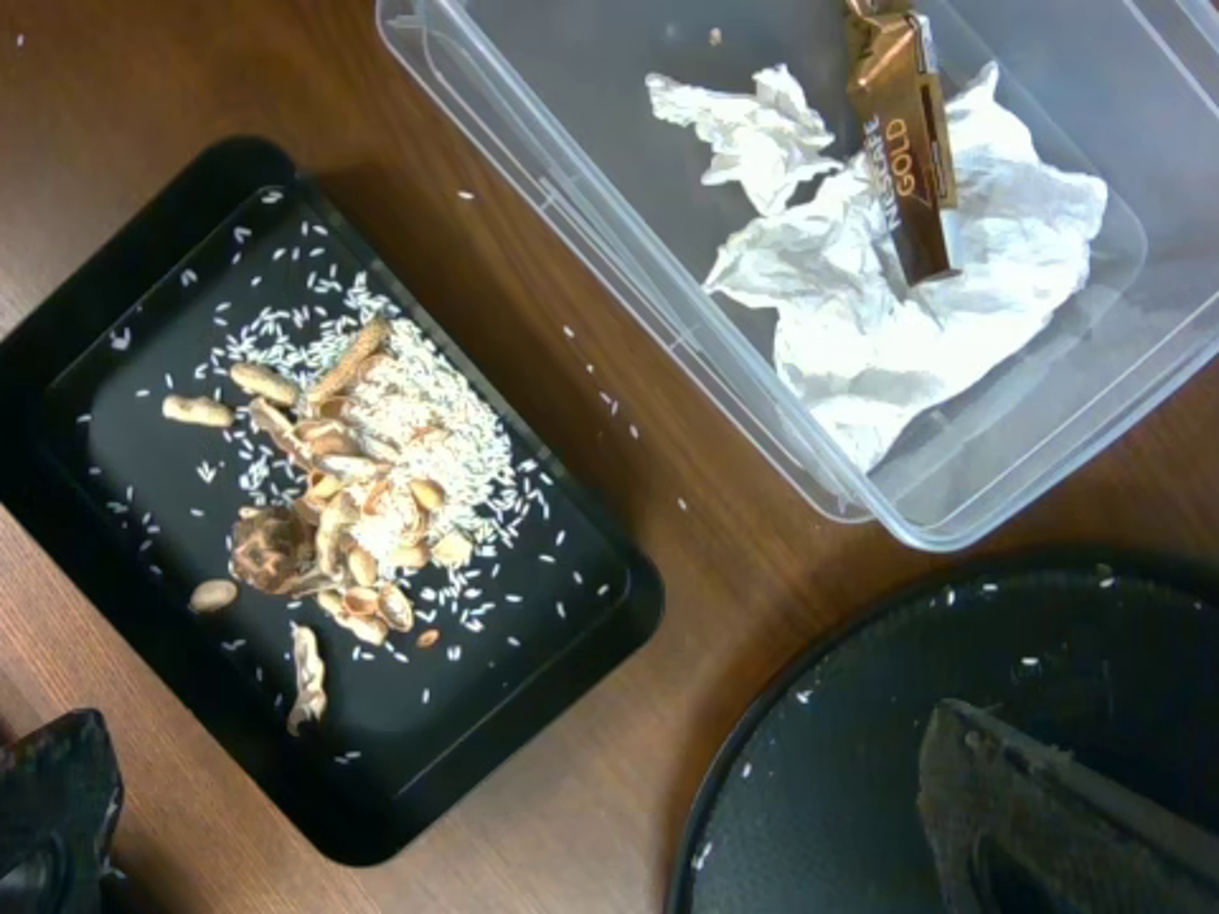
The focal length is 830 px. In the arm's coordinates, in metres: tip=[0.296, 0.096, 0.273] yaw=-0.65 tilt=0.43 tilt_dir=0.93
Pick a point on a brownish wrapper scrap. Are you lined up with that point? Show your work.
Brownish wrapper scrap: at (897, 100)
Going straight down, the gripper lands at: (525, 521)
Error right in the image ≈ 0.149 m
Error up in the image ≈ 0.175 m
Image right, in the arm's axes = (cos(yaw), sin(yaw)) = (cos(-0.65), sin(-0.65)) = (0.796, -0.605)
Image up, in the arm's axes = (-sin(yaw), cos(yaw)) = (0.605, 0.796)
Move = error right · image right + error up · image up = 0.149 · (0.796, -0.605) + 0.175 · (0.605, 0.796) = (0.224, 0.049) m
Target = tip + move = (0.296, 0.096) + (0.224, 0.049) = (0.520, 0.145) m
Distance to move = √(0.224² + 0.049²) = 0.229 m
Lined up (within 0.02 m)? 0.229 ≥ 0.02, so no
